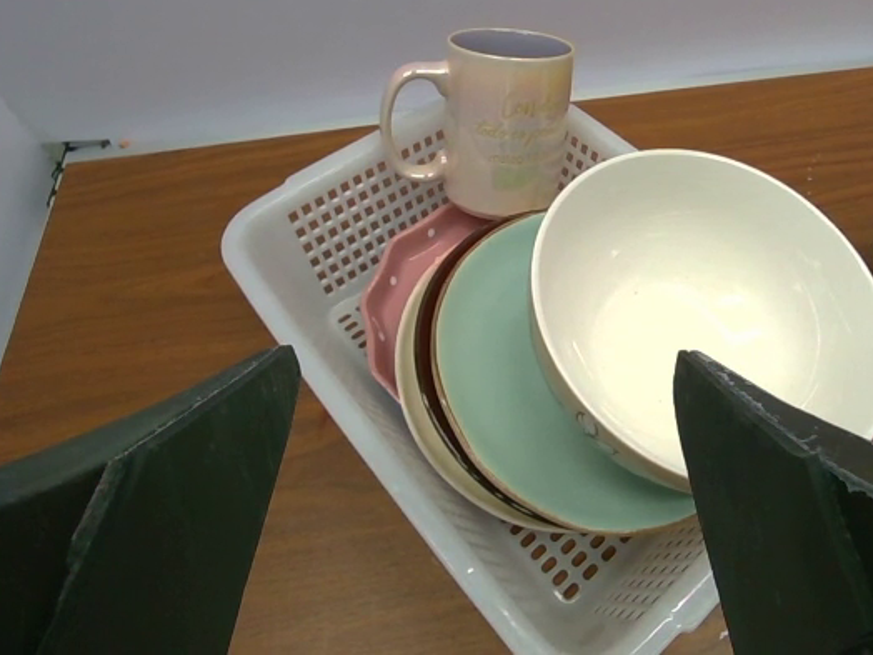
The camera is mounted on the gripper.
which way to nudge the arm for the teal plate located at 525,442, left or right
[A] left
[B] right
B
Approach-axis distance from fingertips to the teal plate located at 525,442, please.
[A] 13cm
[B] 23cm
[C] 7cm
C
Where along the depth axis is the pink dotted plate located at 417,247, counting from the camera?
[A] 12cm
[B] 47cm
[C] 23cm
[D] 95cm
B
is the large cream bowl located at 672,250 more right than the gripper fingers
[A] Yes
[B] No
A
Are my fingertips within 70cm of the pinkish mug located at 502,80?
[A] Yes
[B] No
A
Tell me if the pink dotted plate located at 417,247 is further right than the fingers.
[A] Yes
[B] No
B
From where this photo was taken, how far away is the large cream bowl located at 672,250?
[A] 79cm
[B] 38cm
[C] 18cm
B
